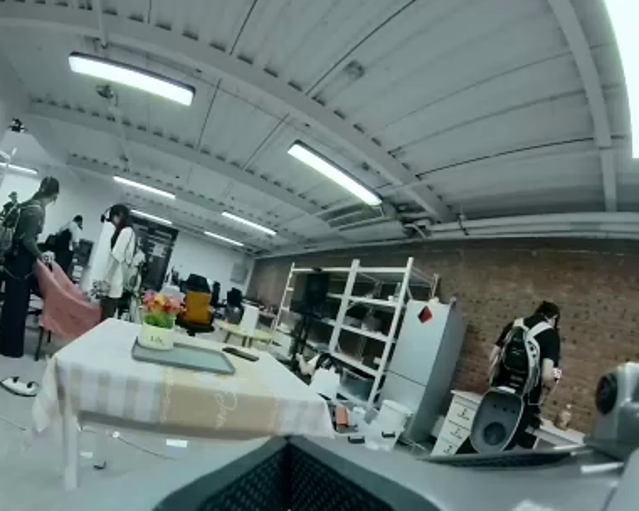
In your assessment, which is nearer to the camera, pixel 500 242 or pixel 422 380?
pixel 422 380

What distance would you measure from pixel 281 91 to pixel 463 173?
6.781ft

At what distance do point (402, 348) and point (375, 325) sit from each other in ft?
2.96

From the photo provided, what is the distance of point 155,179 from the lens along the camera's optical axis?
484.7 cm

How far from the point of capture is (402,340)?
2.77 meters

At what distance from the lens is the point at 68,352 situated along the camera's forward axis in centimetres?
42.7

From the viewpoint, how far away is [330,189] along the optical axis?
159.80 inches

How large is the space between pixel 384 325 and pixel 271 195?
274.9 cm

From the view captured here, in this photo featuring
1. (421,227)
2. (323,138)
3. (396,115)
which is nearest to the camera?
(396,115)

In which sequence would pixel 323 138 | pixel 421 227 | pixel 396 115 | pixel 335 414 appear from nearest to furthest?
1. pixel 335 414
2. pixel 396 115
3. pixel 323 138
4. pixel 421 227

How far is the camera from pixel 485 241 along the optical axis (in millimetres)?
3085

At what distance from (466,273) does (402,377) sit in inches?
62.37

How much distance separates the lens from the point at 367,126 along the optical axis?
8.379ft

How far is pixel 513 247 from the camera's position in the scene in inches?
108.60

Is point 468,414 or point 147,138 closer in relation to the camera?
point 468,414

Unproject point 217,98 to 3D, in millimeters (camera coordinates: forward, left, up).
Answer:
(2516, 1025, 1752)

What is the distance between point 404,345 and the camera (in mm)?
2723

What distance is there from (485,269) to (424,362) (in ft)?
4.67

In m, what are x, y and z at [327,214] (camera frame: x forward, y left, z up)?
(4.670, -0.140, 0.742)

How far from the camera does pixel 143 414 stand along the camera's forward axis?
0.46 metres

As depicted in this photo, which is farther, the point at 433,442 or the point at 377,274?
the point at 377,274

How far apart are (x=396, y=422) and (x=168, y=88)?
3706mm

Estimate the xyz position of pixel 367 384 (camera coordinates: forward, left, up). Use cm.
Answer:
(279.9, -61.7, -151.8)
